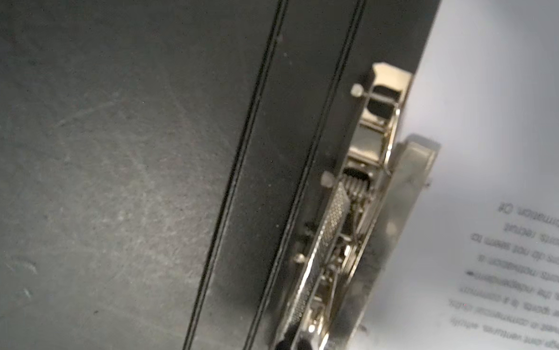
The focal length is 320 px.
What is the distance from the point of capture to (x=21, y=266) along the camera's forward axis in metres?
0.104

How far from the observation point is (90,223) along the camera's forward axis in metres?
0.100

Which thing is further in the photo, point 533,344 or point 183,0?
point 533,344

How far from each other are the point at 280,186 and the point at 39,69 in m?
0.072

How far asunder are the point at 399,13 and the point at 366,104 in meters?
0.024

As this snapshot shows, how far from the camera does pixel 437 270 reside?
99 millimetres

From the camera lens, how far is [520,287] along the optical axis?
100 millimetres

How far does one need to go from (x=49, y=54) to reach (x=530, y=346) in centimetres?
17.2

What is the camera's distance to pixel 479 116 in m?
0.088

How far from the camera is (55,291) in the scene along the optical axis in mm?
106

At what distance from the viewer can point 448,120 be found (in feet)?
0.290

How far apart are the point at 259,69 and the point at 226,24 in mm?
13

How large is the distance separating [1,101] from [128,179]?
38 mm

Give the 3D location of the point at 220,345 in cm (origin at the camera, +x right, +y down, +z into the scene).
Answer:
(-2.0, 5.5, 11.0)

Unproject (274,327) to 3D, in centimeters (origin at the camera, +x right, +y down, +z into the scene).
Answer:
(-0.2, 4.8, 10.8)

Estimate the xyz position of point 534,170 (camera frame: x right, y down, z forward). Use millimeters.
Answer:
(76, -1, 91)

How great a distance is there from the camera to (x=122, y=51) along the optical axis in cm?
8.8

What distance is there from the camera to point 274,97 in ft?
0.296

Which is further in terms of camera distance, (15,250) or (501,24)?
(15,250)

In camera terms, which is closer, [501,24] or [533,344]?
[501,24]

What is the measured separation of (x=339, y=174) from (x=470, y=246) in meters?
0.048
